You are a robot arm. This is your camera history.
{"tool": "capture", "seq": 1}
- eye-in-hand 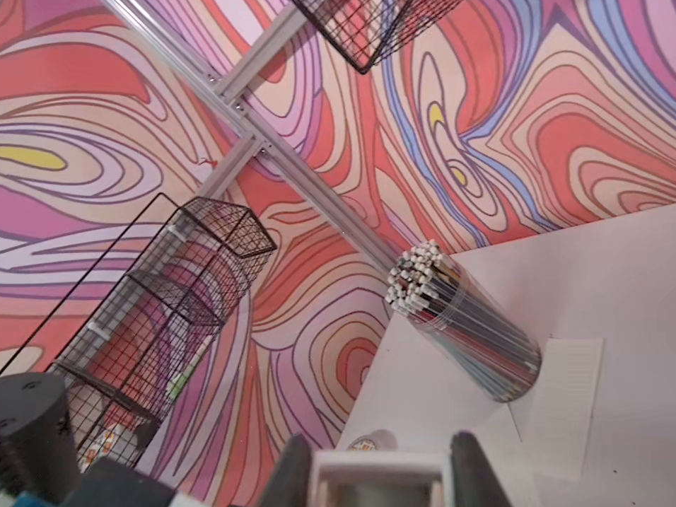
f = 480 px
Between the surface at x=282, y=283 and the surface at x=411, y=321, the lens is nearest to the surface at x=411, y=321.
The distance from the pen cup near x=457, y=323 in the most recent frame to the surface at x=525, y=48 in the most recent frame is 0.30 m.
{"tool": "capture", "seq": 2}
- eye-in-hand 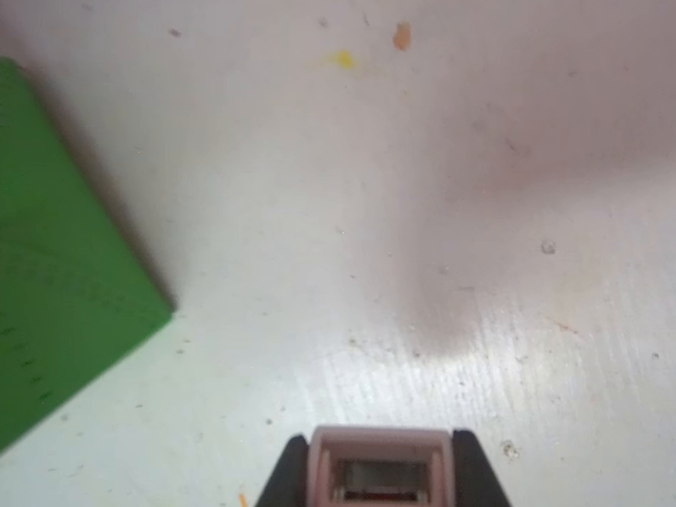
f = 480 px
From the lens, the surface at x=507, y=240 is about 0.15 m away.
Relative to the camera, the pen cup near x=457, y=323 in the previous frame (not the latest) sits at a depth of 0.50 m.
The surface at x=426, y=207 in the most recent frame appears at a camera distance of 0.16 m.
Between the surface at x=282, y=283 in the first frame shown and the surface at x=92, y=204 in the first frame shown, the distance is 0.30 m.
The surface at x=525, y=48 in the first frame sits 0.51 m from the camera.
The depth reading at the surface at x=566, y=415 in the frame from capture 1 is 0.49 m.
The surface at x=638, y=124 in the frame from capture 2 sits 0.13 m from the camera.
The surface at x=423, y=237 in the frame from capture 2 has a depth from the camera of 0.16 m.
